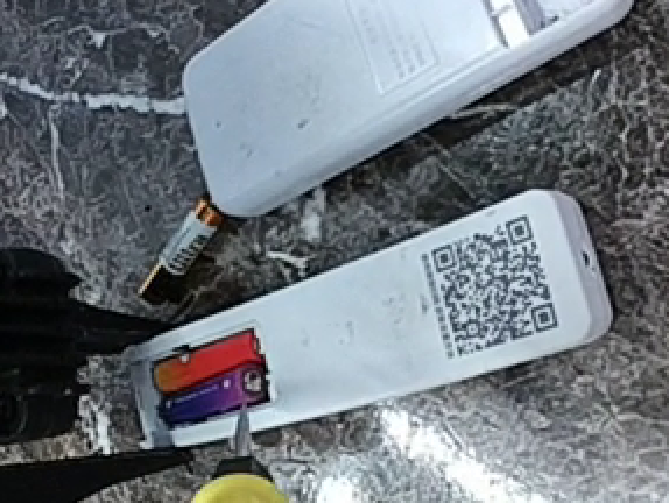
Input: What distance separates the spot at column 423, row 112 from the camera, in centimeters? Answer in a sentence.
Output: The camera sees the spot at column 423, row 112 at a depth of 19.5 centimeters.
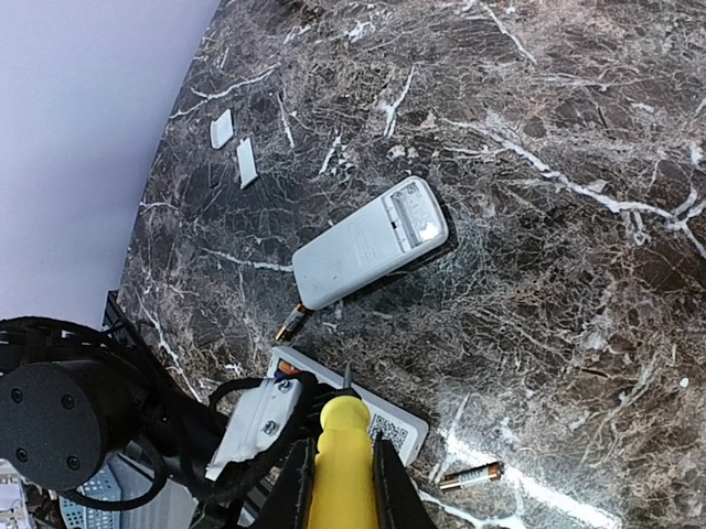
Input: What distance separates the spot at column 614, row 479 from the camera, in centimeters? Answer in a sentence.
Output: The camera sees the spot at column 614, row 479 at a depth of 16.2 centimeters.
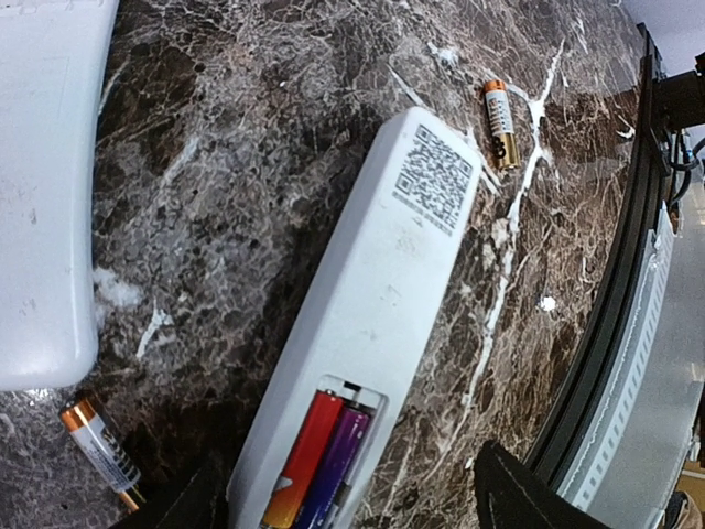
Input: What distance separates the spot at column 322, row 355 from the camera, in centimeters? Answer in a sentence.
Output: The camera sees the spot at column 322, row 355 at a depth of 9.4 centimeters.
